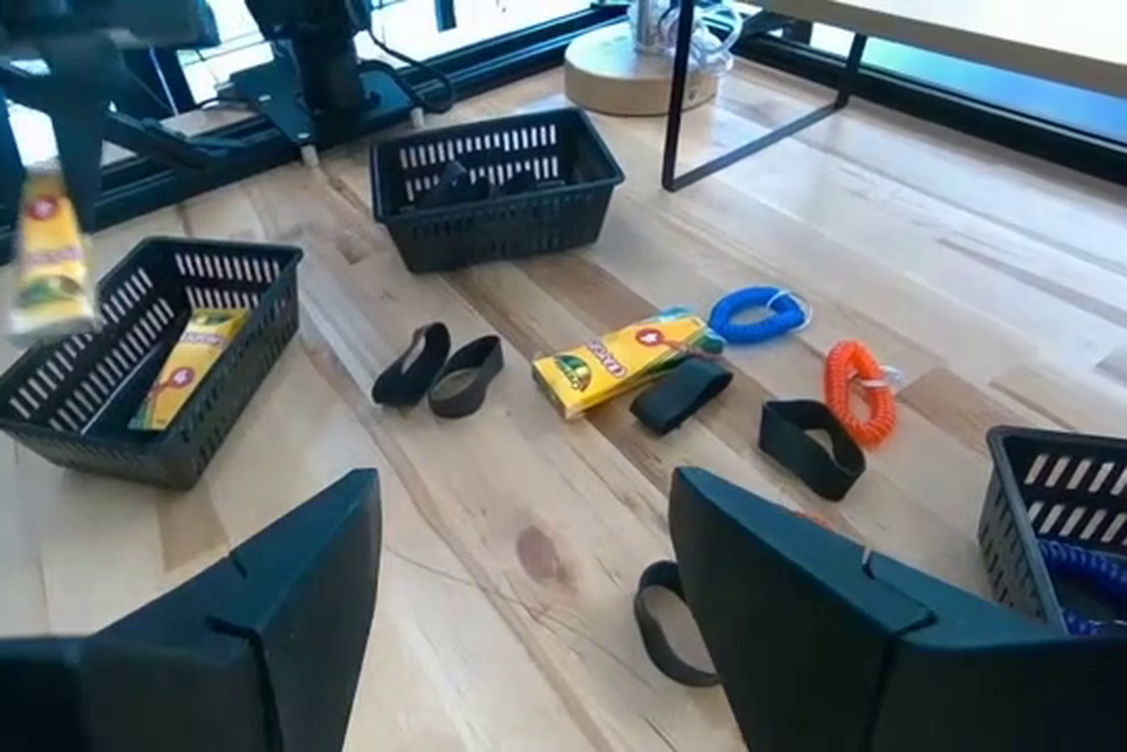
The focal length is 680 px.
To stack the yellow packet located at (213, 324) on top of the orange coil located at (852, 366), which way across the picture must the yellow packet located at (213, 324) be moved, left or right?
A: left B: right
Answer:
B: right
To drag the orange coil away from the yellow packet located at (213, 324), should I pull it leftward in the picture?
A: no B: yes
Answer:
A: no
